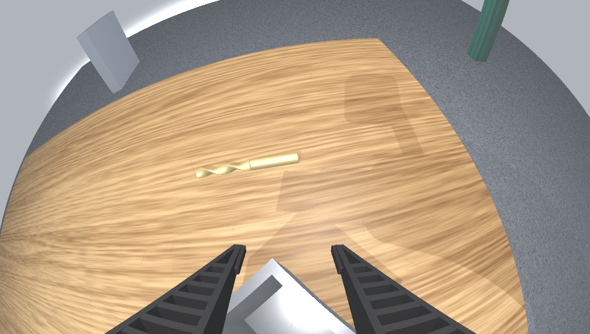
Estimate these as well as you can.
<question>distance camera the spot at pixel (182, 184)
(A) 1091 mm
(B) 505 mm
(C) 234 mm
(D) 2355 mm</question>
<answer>C</answer>
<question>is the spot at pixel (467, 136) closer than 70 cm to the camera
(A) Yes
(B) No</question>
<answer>B</answer>
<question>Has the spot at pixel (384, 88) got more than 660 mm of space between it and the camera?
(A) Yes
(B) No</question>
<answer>B</answer>
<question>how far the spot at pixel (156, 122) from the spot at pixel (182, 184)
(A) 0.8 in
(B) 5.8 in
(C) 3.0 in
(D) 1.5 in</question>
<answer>B</answer>
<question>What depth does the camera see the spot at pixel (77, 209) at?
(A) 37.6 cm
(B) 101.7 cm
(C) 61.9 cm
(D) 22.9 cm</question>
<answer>D</answer>
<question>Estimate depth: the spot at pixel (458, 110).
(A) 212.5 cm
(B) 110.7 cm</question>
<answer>B</answer>
